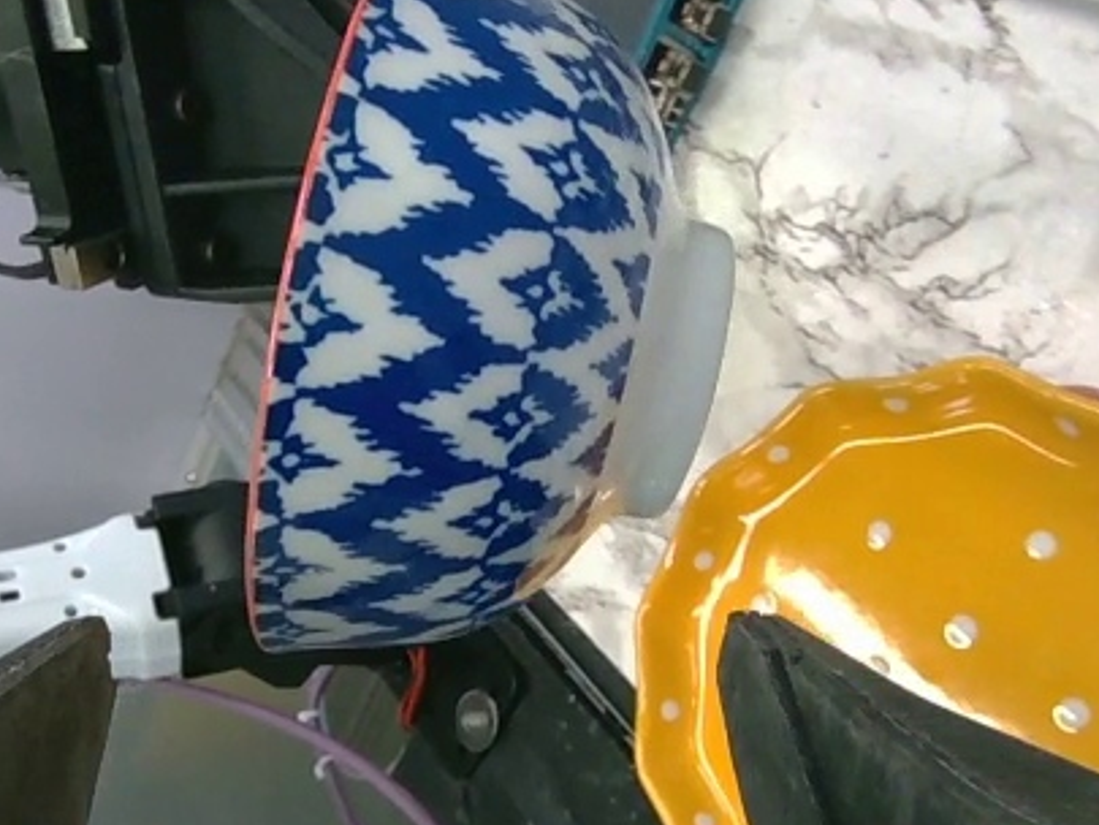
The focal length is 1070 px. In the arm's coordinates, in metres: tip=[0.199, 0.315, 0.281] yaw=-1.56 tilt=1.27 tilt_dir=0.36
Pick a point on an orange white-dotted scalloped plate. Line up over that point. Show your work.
Orange white-dotted scalloped plate: pixel (1013, 544)
Spot straight below the gripper: (422, 638)
Offset right in the image ≈ -0.004 m
Offset up in the image ≈ 0.040 m
Image right, in the arm's axes = (cos(yaw), sin(yaw)) = (cos(-1.56), sin(-1.56)) = (0.011, -1.000)
Image up, in the arm's axes = (-sin(yaw), cos(yaw)) = (1.000, 0.011)
Move = offset right × image right + offset up × image up = -0.004 × (0.011, -1.000) + 0.040 × (1.000, 0.011) = (0.040, 0.004) m
New position = tip + move = (0.199, 0.315) + (0.040, 0.004) = (0.239, 0.319) m
Length of the move = √(0.040² + 0.004²) = 0.040 m
Lined up already (within 0.02 m)? 0.040 ≥ 0.02, so no
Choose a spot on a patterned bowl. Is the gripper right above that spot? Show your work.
Patterned bowl: pixel (500, 329)
Spot straight below the gripper: (422, 638)
Offset right in the image ≈ 0.032 m
Offset up in the image ≈ 0.032 m
Image right, in the arm's axes = (cos(yaw), sin(yaw)) = (cos(-1.56), sin(-1.56)) = (0.011, -1.000)
Image up, in the arm's axes = (-sin(yaw), cos(yaw)) = (1.000, 0.011)
Move = offset right × image right + offset up × image up = 0.032 × (0.011, -1.000) + 0.032 × (1.000, 0.011) = (0.032, -0.032) m
New position = tip + move = (0.199, 0.315) + (0.032, -0.032) = (0.231, 0.283) m
Length of the move = √(0.032² + (-0.032)²) = 0.045 m
Lined up (within 0.02 m)? 0.045 ≥ 0.02, so no
